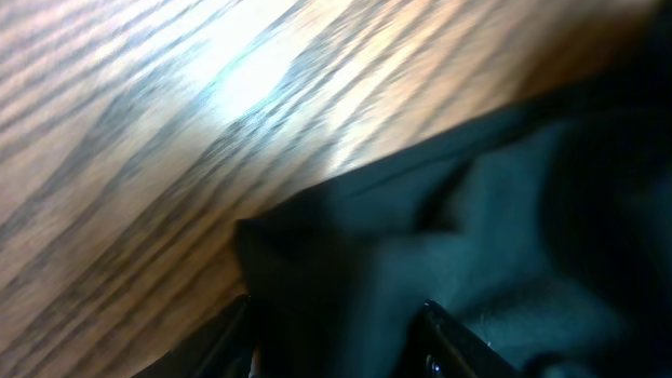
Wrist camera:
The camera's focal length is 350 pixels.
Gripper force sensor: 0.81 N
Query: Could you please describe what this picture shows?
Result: A close-up, blurry view shows a dark piece of fabric lying on a shiny surface with wood grain, with the black tips of a gripper at the bottom edge.
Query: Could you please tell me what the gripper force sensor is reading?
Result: 0.81 N
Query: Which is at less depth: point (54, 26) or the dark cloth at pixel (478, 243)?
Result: Going with point (54, 26).
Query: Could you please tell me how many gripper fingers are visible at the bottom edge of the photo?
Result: Two gripper fingers are visible at the bottom edge.
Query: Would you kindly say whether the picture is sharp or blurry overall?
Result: Rather blurry overall
